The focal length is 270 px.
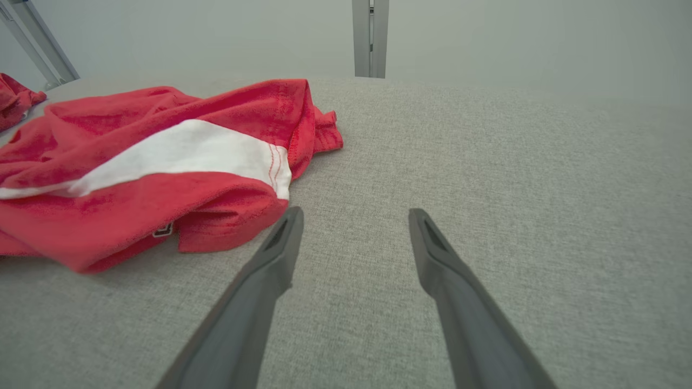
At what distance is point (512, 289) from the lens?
137 millimetres

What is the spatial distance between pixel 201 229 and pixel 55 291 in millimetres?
99

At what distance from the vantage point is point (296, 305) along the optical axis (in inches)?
5.41

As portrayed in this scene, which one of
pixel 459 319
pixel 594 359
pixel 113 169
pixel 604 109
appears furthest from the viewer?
pixel 604 109

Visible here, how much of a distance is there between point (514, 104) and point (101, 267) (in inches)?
14.49

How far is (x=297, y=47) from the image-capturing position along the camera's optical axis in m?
0.64

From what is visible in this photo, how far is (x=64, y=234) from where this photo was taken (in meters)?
0.14

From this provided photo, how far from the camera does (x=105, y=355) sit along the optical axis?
12.8 cm

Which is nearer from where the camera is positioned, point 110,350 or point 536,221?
point 110,350

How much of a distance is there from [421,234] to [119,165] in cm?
16.6

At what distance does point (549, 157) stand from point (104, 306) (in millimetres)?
317

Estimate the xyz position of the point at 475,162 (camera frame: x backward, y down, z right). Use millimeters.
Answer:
(-206, -24, 100)

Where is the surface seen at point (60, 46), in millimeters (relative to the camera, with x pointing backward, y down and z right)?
(-804, -476, -918)

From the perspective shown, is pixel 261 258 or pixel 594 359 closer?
pixel 261 258

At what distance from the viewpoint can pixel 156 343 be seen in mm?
130

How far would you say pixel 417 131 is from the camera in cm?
24.0

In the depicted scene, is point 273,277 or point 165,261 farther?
point 165,261

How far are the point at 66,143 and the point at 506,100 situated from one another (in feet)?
1.24

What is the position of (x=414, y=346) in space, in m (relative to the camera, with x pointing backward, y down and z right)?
(-0.122, 0.070, 0.032)

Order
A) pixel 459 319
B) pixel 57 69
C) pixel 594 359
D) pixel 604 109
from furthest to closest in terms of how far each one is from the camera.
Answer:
pixel 57 69
pixel 604 109
pixel 594 359
pixel 459 319

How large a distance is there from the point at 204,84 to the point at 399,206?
329 mm

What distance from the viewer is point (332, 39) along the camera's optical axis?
2.002 ft

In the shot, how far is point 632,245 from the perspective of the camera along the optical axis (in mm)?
151
